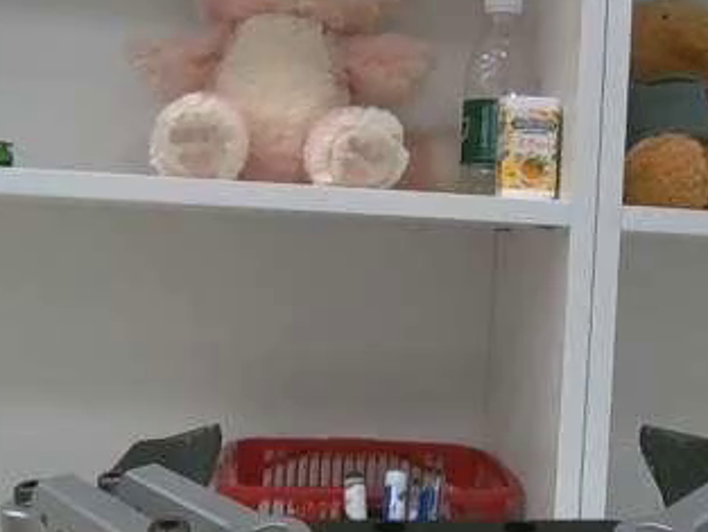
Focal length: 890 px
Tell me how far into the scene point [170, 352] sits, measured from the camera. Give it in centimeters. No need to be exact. 86 cm
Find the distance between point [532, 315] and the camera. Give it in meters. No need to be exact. 0.73 m
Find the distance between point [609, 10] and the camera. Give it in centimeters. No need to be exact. 64 cm
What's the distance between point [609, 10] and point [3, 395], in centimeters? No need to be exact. 64 cm
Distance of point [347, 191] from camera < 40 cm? no
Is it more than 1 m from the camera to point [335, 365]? no
